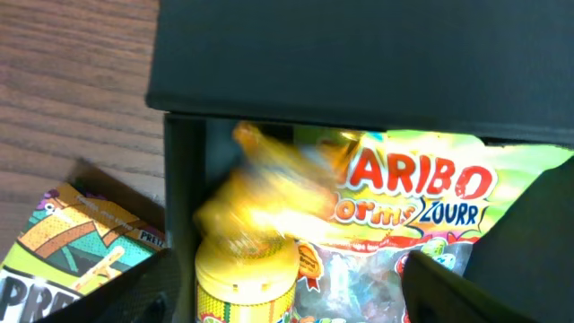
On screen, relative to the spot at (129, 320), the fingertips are higher.
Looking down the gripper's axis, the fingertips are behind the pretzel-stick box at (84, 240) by 0.052 m.
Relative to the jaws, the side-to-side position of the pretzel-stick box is 0.112 m left.
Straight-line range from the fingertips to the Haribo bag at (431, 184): 0.113 m.
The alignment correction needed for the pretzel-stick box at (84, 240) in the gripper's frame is 0.112 m left and 0.036 m down.
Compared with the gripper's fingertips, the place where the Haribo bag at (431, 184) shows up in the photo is higher.
